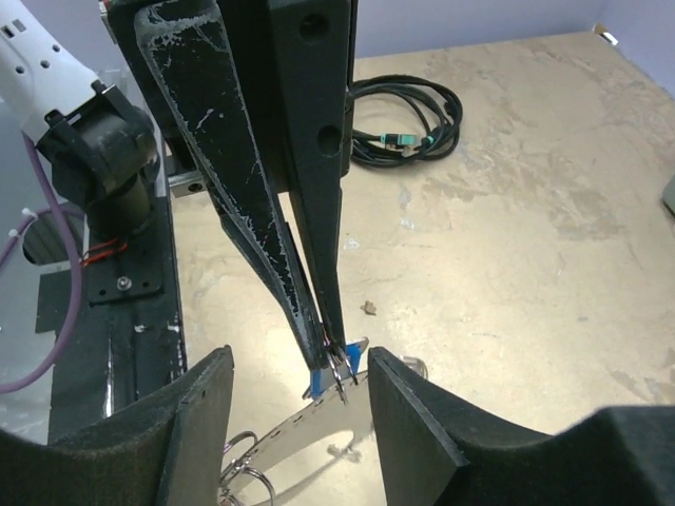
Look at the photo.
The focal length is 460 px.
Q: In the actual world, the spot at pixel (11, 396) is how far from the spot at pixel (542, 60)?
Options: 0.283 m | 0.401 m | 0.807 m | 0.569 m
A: 0.807 m
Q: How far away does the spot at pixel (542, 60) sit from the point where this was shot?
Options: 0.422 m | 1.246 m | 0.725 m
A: 0.725 m
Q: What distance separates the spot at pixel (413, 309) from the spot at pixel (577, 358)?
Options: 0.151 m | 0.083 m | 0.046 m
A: 0.151 m
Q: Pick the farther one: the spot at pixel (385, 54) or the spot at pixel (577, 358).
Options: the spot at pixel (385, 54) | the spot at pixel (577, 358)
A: the spot at pixel (385, 54)
